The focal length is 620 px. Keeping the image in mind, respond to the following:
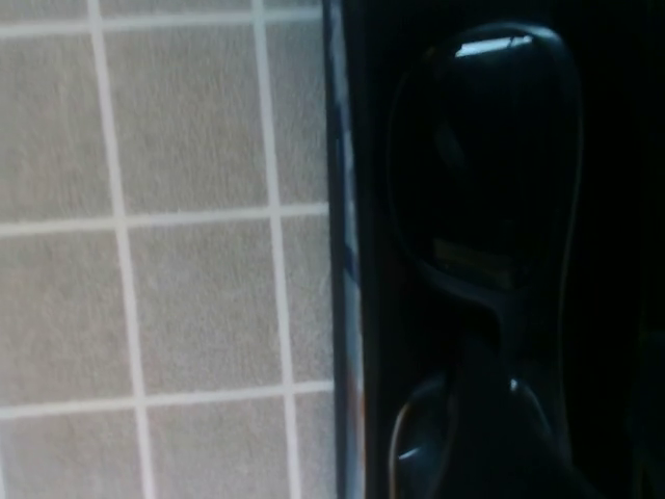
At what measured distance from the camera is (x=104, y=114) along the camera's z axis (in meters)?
0.159

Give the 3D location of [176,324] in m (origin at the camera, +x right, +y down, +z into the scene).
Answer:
(-0.039, 0.018, 0.167)

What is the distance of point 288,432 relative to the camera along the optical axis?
0.569 feet

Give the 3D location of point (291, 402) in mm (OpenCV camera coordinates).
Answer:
(-9, 40, 172)

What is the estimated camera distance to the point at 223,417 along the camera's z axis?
0.561 ft

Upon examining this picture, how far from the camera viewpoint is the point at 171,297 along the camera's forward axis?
0.544ft

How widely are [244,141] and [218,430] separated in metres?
0.078

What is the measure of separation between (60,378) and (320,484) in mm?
76

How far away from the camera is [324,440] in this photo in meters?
0.174

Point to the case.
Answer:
(358, 313)

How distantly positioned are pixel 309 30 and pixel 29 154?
77 millimetres

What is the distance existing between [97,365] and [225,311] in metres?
0.036

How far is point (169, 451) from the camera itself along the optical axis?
17.1 centimetres

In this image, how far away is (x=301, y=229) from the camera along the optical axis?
0.547 ft

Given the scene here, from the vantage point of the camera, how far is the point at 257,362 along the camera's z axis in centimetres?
17.0
